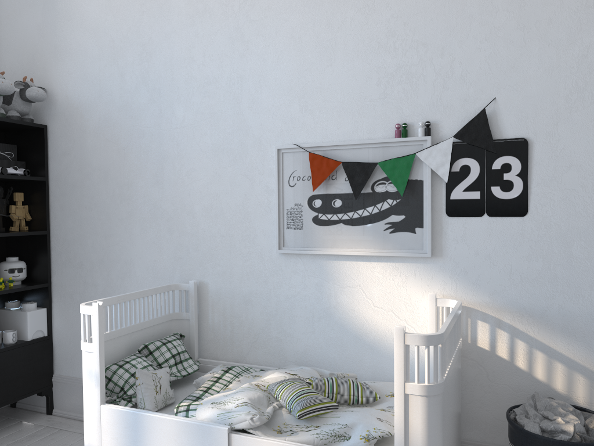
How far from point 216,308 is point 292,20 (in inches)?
55.5

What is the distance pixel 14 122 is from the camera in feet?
9.05

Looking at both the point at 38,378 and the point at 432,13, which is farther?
the point at 38,378

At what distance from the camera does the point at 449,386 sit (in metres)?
1.68

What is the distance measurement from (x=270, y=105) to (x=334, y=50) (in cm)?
38

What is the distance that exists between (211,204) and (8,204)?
1.40 meters

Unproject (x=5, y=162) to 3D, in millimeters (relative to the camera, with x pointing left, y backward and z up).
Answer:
(1630, -2876, 363)

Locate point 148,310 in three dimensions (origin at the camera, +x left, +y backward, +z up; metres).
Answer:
(0.70, -2.41, -0.39)

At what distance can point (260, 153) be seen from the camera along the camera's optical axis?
243 cm

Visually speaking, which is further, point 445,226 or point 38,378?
point 38,378

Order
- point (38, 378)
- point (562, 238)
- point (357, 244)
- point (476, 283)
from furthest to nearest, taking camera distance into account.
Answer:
point (38, 378)
point (357, 244)
point (476, 283)
point (562, 238)

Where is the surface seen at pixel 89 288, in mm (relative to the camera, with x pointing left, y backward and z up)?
(1159, -2875, -341)

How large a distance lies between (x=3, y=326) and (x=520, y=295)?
272 centimetres

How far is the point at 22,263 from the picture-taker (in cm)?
291

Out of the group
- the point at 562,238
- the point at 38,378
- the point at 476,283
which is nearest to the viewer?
the point at 562,238

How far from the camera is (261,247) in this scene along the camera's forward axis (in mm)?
2439

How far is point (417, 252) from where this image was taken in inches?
83.8

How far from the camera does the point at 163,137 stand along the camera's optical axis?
2640 millimetres

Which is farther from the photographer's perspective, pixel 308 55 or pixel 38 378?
pixel 38 378

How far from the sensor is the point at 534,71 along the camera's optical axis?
196 centimetres

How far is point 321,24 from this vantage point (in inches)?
89.9

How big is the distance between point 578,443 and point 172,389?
1.51m

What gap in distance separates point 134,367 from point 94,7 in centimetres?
194
